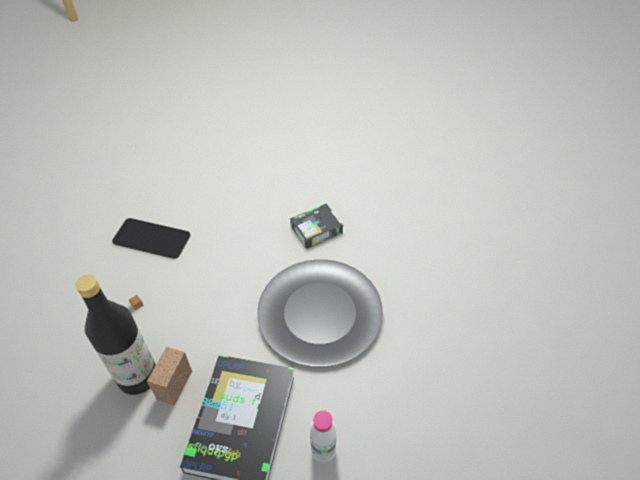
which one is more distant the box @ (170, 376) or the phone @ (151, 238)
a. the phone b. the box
a
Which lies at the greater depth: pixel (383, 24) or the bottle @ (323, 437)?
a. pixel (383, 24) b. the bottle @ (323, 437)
a
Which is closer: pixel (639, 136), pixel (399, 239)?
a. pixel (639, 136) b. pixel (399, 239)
b
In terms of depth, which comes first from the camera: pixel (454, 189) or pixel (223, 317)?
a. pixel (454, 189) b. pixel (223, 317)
b
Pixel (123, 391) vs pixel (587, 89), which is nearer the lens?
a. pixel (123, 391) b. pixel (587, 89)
a
